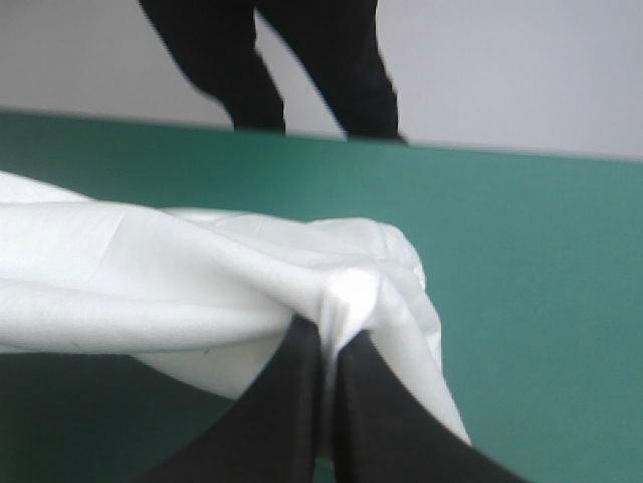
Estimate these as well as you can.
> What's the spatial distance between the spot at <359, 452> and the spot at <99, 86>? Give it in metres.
1.581
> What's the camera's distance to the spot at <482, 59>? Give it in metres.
1.421
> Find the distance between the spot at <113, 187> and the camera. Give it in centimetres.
47.8
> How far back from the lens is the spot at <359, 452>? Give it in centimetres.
6.6
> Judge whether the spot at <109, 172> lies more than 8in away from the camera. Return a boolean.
True
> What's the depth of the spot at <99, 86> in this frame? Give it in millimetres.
1450
